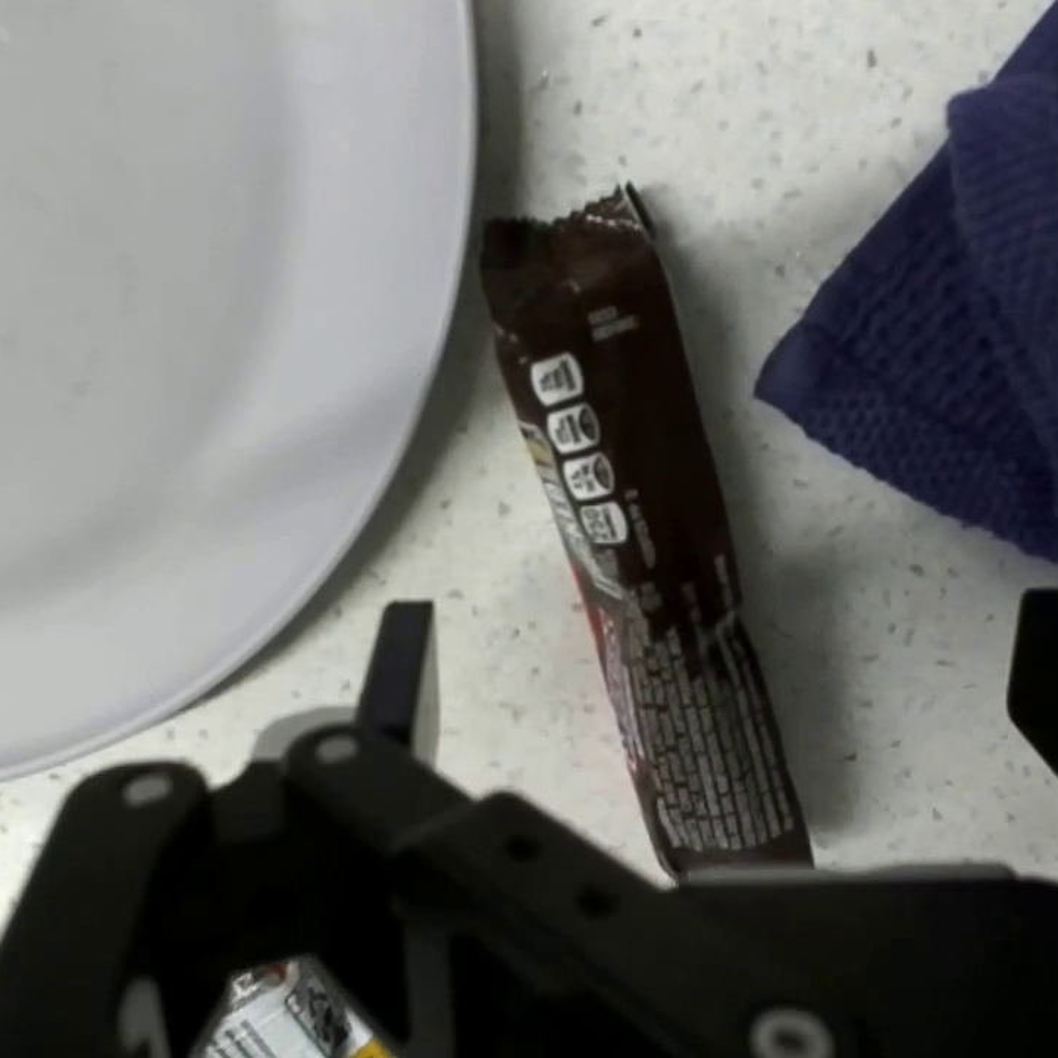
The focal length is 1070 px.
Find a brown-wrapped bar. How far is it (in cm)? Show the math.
Location: (653, 559)
Endpoints: (568, 563), (729, 523)
Size in the image = √((729 - 568)² + (563 - 523)²) = 166 px
Physical size ≈ 2.9 cm
Distance = focal length × physical size / size in the image = 1070 × 2.9 / 166 = 18.7 cm
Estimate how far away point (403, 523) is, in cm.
21.2
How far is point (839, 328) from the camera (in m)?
0.19
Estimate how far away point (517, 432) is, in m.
0.20
